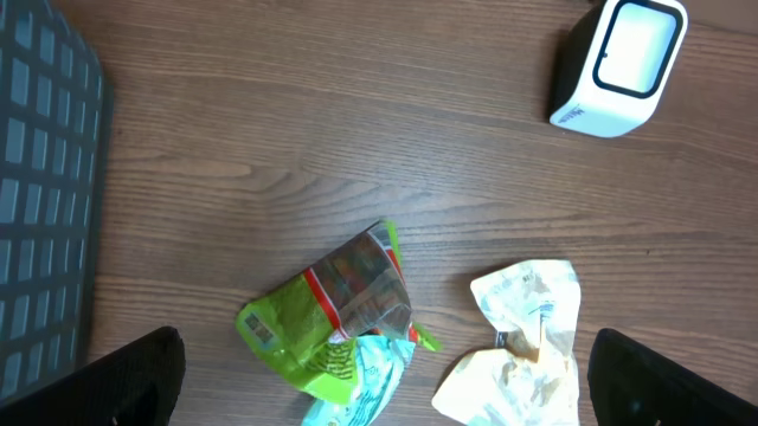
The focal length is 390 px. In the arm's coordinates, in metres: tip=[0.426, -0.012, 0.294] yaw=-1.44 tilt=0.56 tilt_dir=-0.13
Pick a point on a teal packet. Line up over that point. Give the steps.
Teal packet: pixel (383, 354)
Spot straight below the gripper: (333, 274)
Gap right in the image ≈ 0.044 m
Gap up in the image ≈ -0.069 m
Image right, in the arm's axes = (cos(yaw), sin(yaw)) = (cos(-1.44), sin(-1.44)) = (0.130, -0.991)
Image up, in the arm's axes = (-sin(yaw), cos(yaw)) = (0.991, 0.130)
Move = gap right × image right + gap up × image up = 0.044 × (0.130, -0.991) + (-0.069) × (0.991, 0.130) = (-0.063, -0.053) m
Goal = tip + move = (0.426, -0.012) + (-0.063, -0.053) = (0.363, -0.065) m
Length of the move = √((-0.063)² + (-0.053)²) = 0.082 m
Lined up to begin with (within 0.02 m)? 0.082 ≥ 0.02, so no
